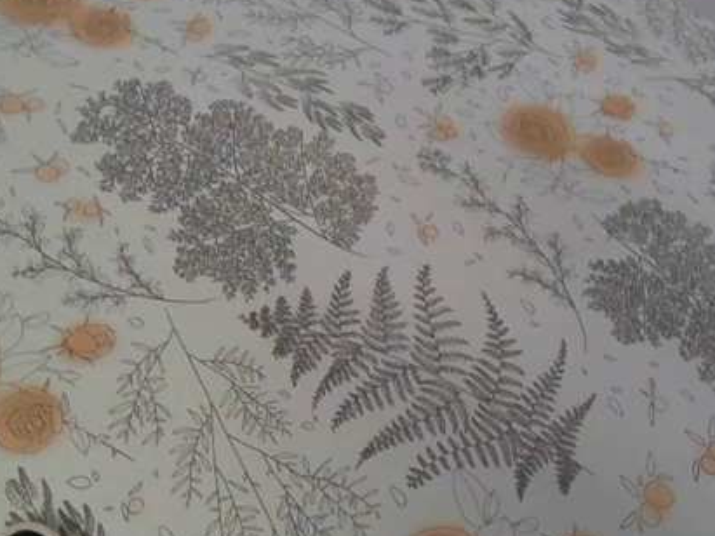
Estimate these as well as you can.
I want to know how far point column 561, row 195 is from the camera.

38.3 cm

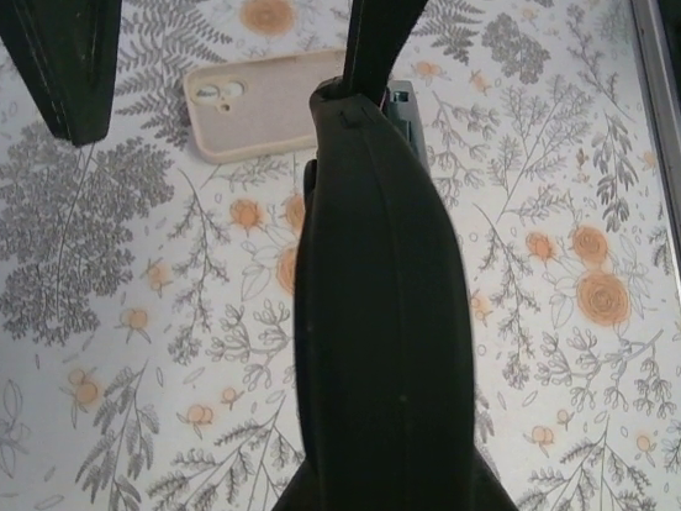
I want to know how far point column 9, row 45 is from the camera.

12.3 cm

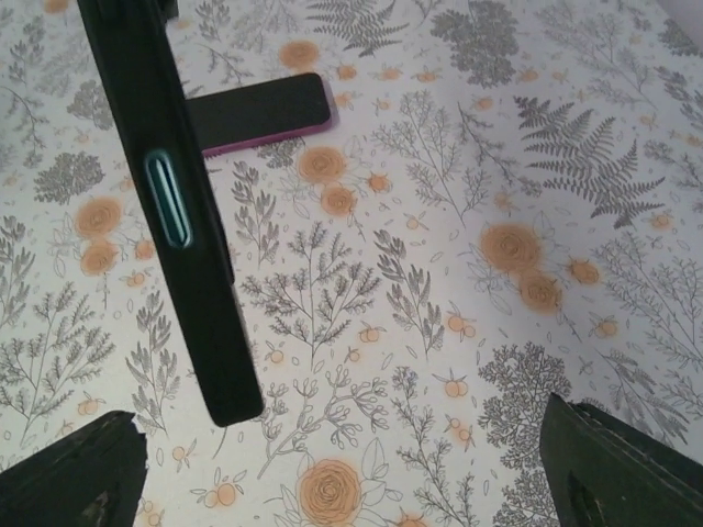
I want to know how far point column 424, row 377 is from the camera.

32.5 cm

